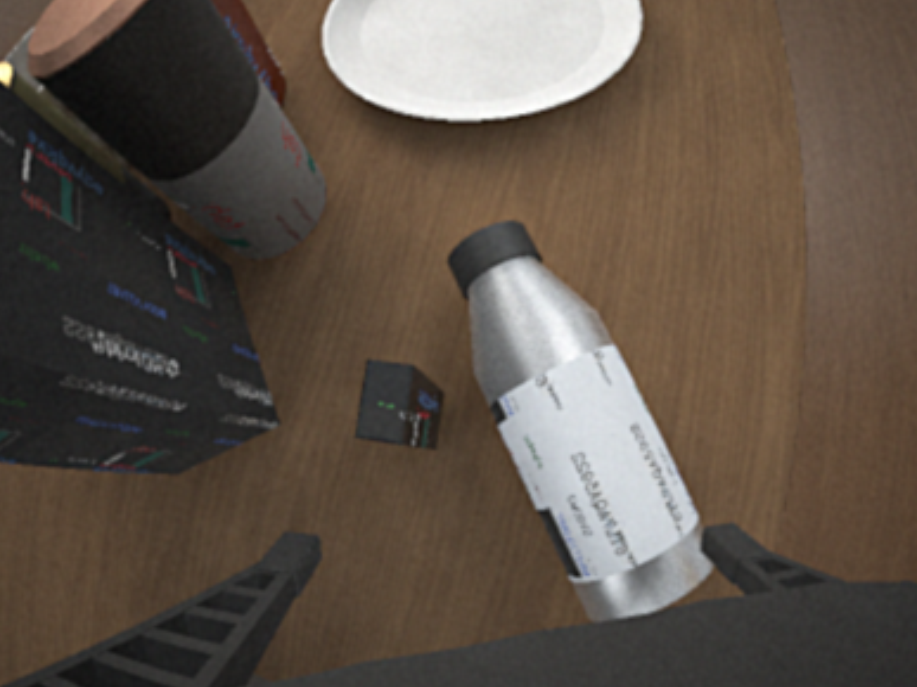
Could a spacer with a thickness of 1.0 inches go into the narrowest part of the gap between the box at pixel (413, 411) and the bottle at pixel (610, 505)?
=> No.
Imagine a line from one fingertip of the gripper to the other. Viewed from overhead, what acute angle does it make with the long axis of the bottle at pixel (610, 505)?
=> 66°.
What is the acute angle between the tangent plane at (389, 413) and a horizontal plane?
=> 1°.
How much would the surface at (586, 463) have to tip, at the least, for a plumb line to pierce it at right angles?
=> 12°.
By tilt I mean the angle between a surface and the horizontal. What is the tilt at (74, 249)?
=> 90°.
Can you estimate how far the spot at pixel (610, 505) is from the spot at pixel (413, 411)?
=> 2.3 inches.
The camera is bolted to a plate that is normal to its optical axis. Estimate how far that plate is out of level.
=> 15°.
